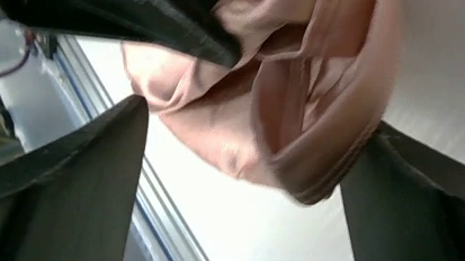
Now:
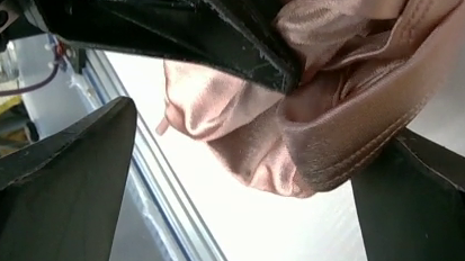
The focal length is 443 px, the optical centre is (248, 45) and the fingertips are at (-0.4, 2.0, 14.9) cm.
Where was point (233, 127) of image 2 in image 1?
[188, 100]
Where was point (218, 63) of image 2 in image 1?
[170, 45]
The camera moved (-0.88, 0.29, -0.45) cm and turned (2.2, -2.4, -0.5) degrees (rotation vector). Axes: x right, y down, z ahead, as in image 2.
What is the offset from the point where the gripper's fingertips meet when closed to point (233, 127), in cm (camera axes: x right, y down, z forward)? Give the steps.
Same point in image 1: (188, 100)
Lens distortion: small
Without the rotation = (188, 100) rotated by (-2.2, 2.4, 0.5) degrees = (206, 117)
Shift in x = 206 − 233 = -27 px
Pixels from centre = 206 − 248 = -42 px
Depth = (focal length × move right − pixels from centre × move ahead) ÷ shift = (443 × (-0.88) − (-42) × (-0.45)) ÷ (-27) = (-389.84 − 18.9) ÷ (-27) = -408.74 ÷ (-27) = 15.1 cm
Right of the camera = (x − centre x) × depth ÷ focal length = (233 − 248) × 15.1 ÷ 443 = -0.5 cm
Down from the camera = (y − centre y) × depth ÷ focal length = (127 − 45) × 15.1 ÷ 443 = 2.8 cm
Offset = (right, down, depth) − fingertips = (-0.5, 2.8, 15.1) − (-0.4, 2.0, 14.9) = (-0.1, 0.8, 0.2) cm
Between the fingers? yes
